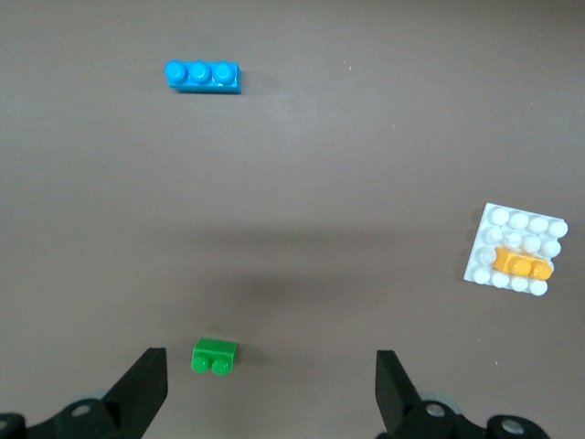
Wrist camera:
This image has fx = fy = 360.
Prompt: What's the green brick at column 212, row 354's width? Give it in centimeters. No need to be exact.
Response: 6 centimeters

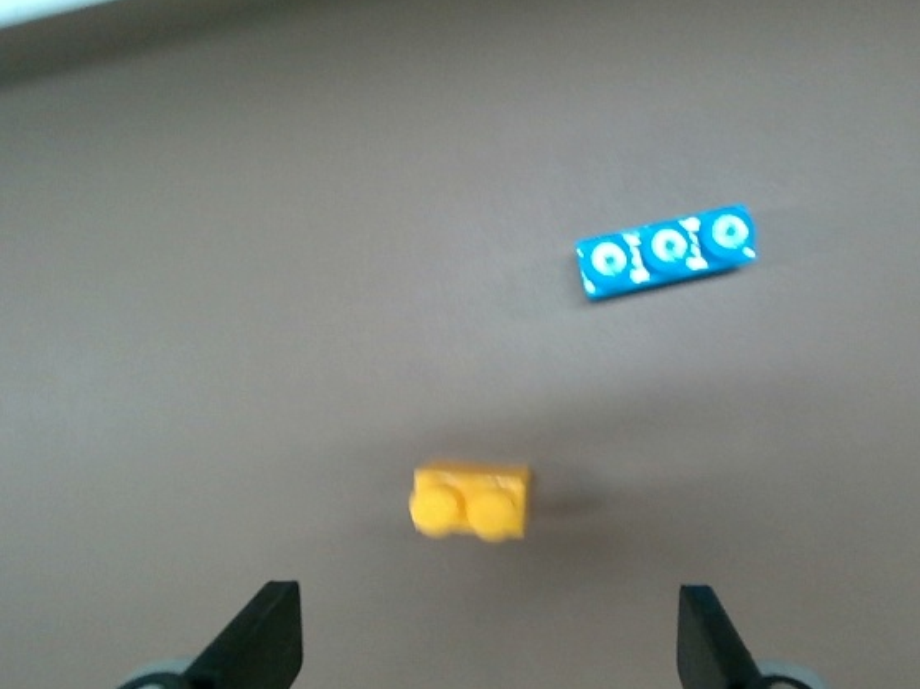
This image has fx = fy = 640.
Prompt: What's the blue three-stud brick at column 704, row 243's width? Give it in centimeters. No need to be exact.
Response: 3 centimeters

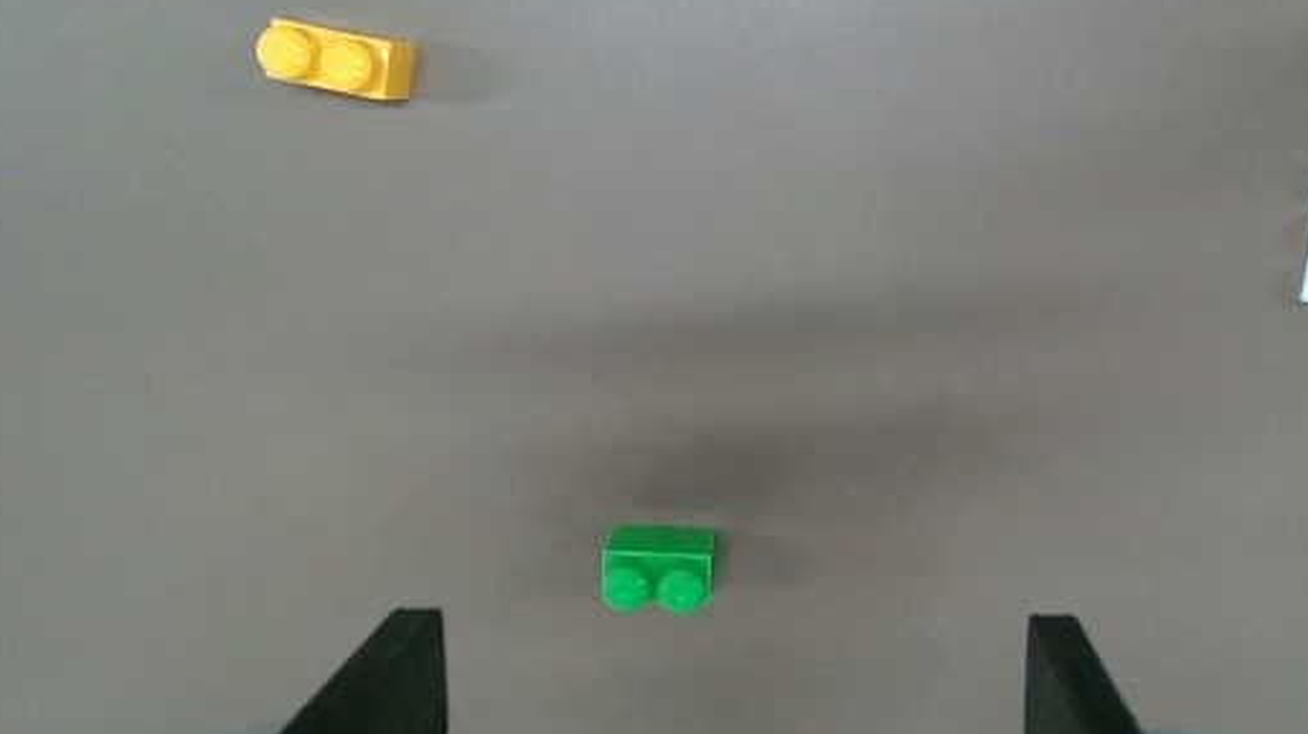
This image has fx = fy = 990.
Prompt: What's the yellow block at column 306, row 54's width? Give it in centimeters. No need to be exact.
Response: 3 centimeters

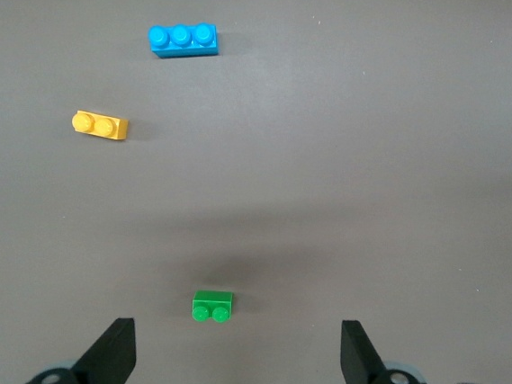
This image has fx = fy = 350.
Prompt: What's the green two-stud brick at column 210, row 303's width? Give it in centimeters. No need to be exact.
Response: 4 centimeters

